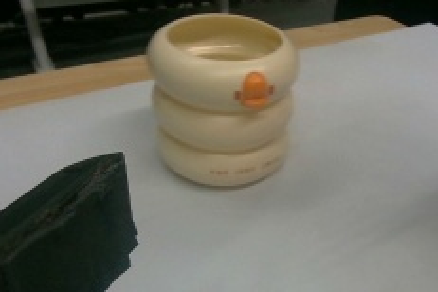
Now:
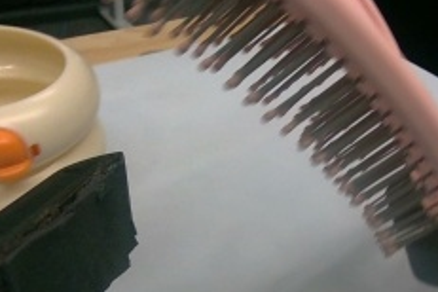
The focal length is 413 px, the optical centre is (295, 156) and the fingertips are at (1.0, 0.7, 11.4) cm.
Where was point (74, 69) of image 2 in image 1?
[287, 46]
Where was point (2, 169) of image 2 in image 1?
[253, 100]
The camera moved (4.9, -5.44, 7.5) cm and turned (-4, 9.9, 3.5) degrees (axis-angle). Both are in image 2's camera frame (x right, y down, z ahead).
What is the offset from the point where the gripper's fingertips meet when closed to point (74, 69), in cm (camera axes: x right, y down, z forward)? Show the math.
In image 1: (287, 46)
Lens distortion: small
Without the rotation = (287, 46) rotated by (4, -9.9, -3.5) degrees = (206, 15)
Shift in x = 206 - 74 = 132 px
Pixels from centre = 206 - 295 = -89 px
Depth = (focal length * move right - pixels from centre * move ahead) / shift = (413 * 4.9 - (-89) * 7.5) / 132 = (2023.7 - (-667.5)) / 132 = 2691.2 / 132 = 20.4 cm
Right of the camera = (x - centre x) * depth / focal length = (74 - 295) * 20.4 / 413 = -10.9 cm
Down from the camera = (y - centre y) * depth / focal length = (69 - 156) * 20.4 / 413 = -4.3 cm
Offset = (right, down, depth) - fingertips = (-10.9, -4.3, 20.4) - (1.0, 0.7, 11.4) = (-11.9, -5.0, 9.0) cm
Between the fingers? no
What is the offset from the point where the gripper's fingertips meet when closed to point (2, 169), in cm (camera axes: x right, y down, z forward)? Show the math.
In image 1: (253, 100)
Lens distortion: small
Without the rotation = (253, 100) rotated by (4, -9.9, -3.5) degrees = (173, 73)
Shift in x = 173 - 2 = 171 px
Pixels from centre = 173 - 295 = -122 px
Depth = (focal length * move right - pixels from centre * move ahead) / shift = (413 * 4.9 - (-122) * 7.5) / 171 = (2023.7 - (-915)) / 171 = 2938.7 / 171 = 17.2 cm
Right of the camera = (x - centre x) * depth / focal length = (2 - 295) * 17.2 / 413 = -12.2 cm
Down from the camera = (y - centre y) * depth / focal length = (169 - 156) * 17.2 / 413 = 0.5 cm
Offset = (right, down, depth) - fingertips = (-12.2, 0.5, 17.2) - (1.0, 0.7, 11.4) = (-13.2, -0.2, 5.8) cm
Between the fingers? no
